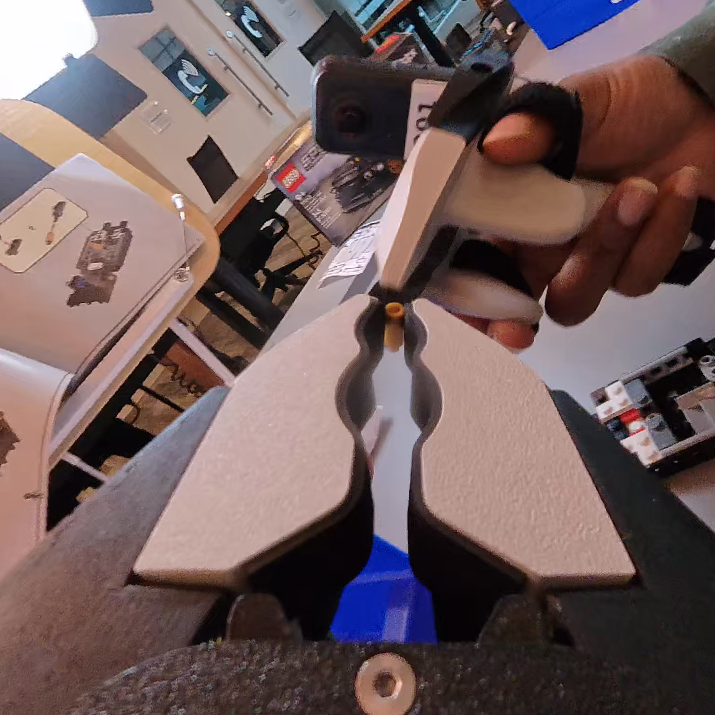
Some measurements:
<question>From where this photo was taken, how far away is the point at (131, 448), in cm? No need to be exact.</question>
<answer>197cm</answer>
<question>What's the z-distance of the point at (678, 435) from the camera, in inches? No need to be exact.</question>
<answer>8in</answer>
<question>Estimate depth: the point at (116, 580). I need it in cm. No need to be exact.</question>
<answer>6cm</answer>
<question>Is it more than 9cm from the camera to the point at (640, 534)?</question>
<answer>no</answer>
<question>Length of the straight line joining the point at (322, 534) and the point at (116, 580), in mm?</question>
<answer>25mm</answer>
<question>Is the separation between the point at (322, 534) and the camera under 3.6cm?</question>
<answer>no</answer>
